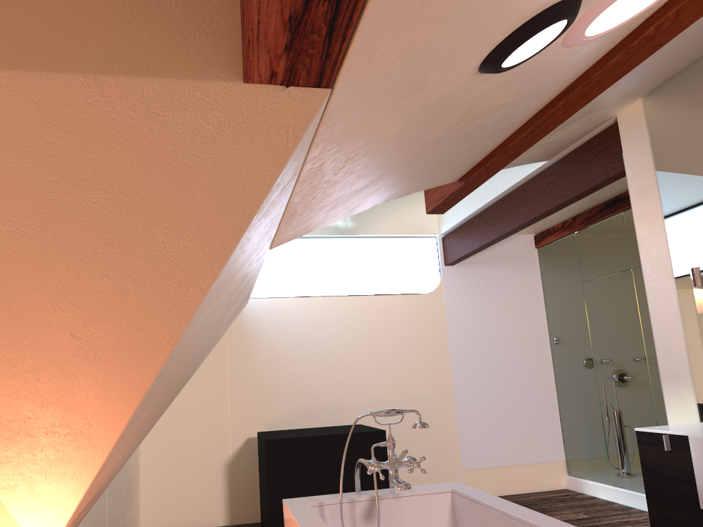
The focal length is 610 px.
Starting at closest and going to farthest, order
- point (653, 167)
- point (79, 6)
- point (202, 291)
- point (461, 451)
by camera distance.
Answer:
point (79, 6) < point (202, 291) < point (653, 167) < point (461, 451)

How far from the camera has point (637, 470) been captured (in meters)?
4.90

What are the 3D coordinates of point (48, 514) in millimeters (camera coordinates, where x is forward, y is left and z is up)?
(1941, 967, -725)

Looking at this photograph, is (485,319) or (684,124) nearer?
(684,124)

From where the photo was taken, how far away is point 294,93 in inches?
34.8

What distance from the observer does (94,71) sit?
814mm

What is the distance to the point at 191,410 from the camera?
17.2 feet

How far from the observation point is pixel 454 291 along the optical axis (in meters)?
5.95

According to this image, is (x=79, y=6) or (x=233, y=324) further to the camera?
(x=233, y=324)

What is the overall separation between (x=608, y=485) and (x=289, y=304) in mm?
3214

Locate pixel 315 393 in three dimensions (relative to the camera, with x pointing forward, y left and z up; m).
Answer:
(5.49, 0.33, -0.95)

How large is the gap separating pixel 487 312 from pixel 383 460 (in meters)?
2.17

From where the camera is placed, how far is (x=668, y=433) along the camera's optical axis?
2.57 metres

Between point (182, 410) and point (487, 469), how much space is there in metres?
2.85

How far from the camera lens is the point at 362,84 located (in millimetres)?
949

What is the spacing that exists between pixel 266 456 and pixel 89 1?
3754 mm

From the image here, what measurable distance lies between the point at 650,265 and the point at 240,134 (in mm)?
2839

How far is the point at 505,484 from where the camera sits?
5.74 m

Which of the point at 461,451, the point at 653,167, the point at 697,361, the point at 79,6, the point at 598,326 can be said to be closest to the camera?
the point at 79,6

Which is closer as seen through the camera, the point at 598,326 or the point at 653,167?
the point at 653,167

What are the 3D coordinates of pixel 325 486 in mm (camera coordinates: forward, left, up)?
(4295, 182, -1406)

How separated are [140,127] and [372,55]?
1.15 ft

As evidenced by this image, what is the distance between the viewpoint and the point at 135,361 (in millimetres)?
1339
